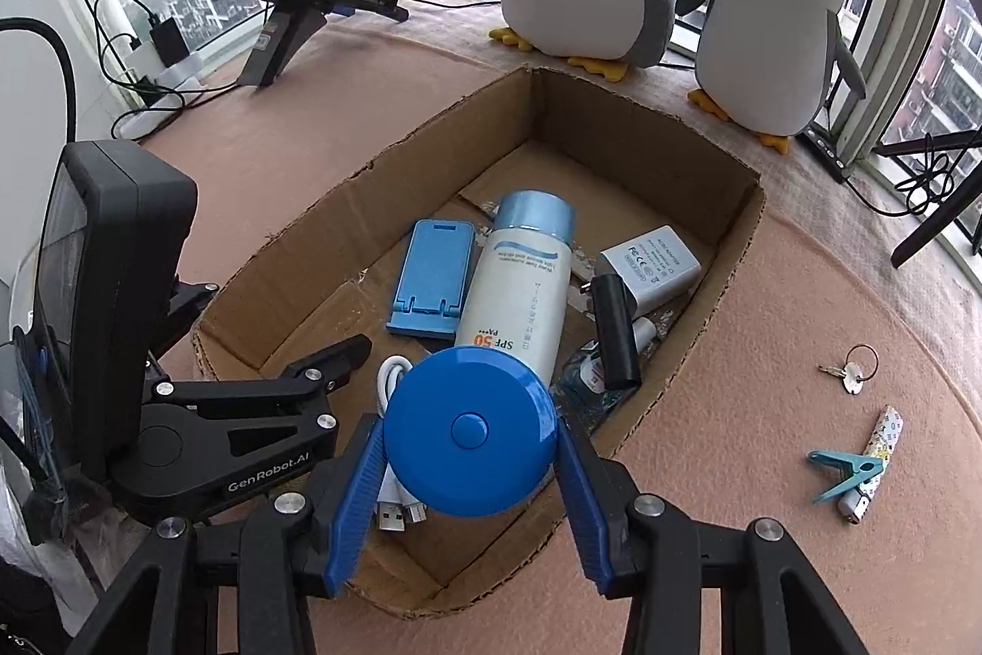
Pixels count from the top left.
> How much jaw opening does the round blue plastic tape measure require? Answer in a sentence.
In reality, the round blue plastic tape measure is 4.7 centimetres wide.
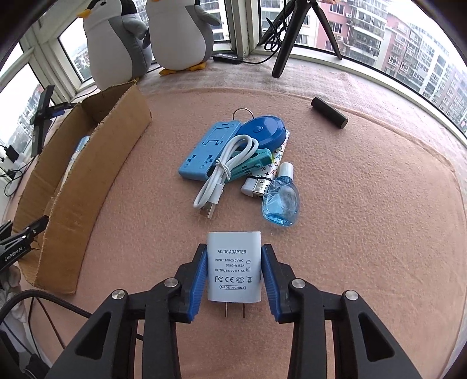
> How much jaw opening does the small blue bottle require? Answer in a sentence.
In reality, the small blue bottle is 2.7 centimetres wide.
